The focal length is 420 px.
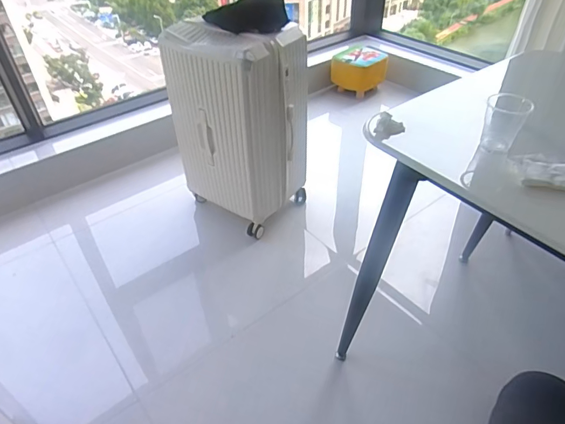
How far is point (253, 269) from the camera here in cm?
171.9

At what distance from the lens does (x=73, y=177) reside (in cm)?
208.9

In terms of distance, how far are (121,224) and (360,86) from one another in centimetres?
168.1

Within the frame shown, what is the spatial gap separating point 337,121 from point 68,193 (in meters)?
1.69

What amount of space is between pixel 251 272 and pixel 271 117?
2.222ft

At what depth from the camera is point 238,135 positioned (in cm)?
138.7

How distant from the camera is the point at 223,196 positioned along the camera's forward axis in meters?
1.70

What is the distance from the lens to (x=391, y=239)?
890 millimetres

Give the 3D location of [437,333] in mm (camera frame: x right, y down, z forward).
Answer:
(532, 416, 1432)

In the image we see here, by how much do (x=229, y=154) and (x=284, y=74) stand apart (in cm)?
33.4

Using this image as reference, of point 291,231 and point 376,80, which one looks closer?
point 291,231

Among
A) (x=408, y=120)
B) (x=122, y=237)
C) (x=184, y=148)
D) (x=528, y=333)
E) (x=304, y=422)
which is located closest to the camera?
(x=408, y=120)

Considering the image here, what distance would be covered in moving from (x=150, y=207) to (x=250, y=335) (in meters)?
1.41

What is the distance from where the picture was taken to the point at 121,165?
218.8 centimetres

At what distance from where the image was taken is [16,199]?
6.508 ft

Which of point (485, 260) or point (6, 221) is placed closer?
point (485, 260)

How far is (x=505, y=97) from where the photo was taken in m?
0.67

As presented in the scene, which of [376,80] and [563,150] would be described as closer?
[563,150]

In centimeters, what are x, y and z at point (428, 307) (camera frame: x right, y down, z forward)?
(50.7, 33.1, 145.0)

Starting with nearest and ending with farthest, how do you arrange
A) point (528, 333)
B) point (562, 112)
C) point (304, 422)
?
point (304, 422) → point (528, 333) → point (562, 112)

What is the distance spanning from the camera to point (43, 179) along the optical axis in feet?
6.60

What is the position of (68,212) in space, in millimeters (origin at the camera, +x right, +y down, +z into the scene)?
(-1110, 4, 2164)

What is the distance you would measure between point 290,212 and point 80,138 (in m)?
1.10
